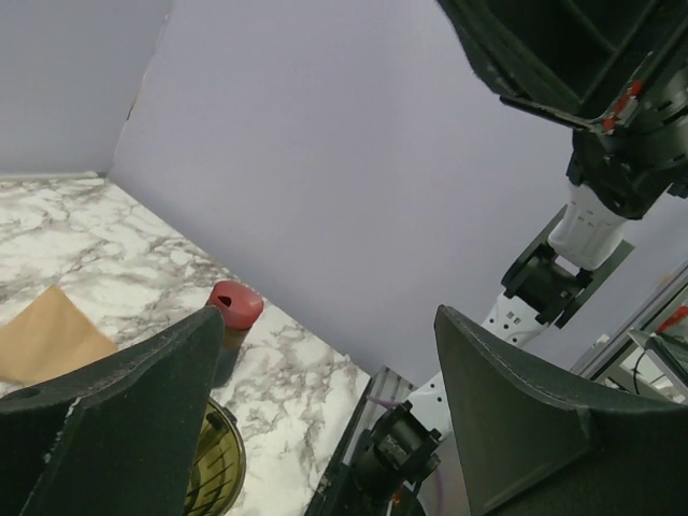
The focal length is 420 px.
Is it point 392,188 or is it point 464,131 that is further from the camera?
point 392,188

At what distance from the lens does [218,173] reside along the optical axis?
873 mm

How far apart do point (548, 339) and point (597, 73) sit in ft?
2.32

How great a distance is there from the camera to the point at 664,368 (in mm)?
582

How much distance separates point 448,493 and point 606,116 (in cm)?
67.0

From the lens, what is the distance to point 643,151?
24.0cm

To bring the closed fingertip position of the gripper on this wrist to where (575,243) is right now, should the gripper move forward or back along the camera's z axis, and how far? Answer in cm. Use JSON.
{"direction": "forward", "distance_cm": 28.9}

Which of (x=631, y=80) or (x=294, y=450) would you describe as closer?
(x=631, y=80)

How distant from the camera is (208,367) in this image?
134mm

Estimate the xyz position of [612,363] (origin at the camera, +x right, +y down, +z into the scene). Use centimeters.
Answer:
(46.4, 17.6, 73.1)

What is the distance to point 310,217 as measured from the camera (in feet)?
2.76

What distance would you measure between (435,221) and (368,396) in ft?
1.13

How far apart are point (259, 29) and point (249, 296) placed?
0.52 metres

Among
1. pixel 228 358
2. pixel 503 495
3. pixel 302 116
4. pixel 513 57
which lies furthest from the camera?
pixel 302 116

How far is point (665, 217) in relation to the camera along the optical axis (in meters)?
0.68

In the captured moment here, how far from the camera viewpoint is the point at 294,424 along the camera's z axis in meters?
0.62

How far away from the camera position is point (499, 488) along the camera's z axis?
8.9 cm

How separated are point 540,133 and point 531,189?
93mm

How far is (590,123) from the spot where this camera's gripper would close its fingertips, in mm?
126

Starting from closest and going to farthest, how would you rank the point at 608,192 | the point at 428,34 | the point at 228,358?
the point at 608,192, the point at 228,358, the point at 428,34

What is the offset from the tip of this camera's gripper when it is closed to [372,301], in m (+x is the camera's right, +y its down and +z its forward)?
(0.057, 0.058, 0.700)

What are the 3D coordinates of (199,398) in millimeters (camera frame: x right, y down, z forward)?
(-44, 40, 125)

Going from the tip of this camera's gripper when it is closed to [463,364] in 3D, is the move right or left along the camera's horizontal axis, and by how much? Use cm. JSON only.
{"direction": "right", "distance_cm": 3.8}

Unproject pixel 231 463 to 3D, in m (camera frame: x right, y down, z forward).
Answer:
(-0.077, 0.132, 0.276)

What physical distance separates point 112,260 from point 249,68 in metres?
0.44

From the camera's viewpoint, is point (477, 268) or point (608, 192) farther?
point (477, 268)

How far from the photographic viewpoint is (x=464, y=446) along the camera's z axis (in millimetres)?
113
